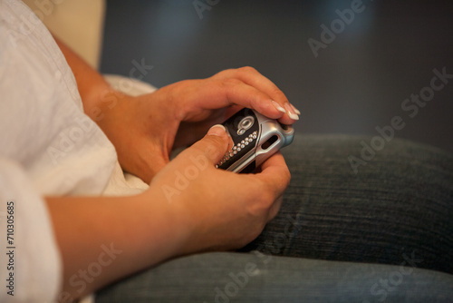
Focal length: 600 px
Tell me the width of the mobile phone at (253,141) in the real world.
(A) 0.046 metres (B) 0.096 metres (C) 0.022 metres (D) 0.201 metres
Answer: A
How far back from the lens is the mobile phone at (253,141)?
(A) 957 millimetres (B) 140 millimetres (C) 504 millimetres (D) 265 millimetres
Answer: C
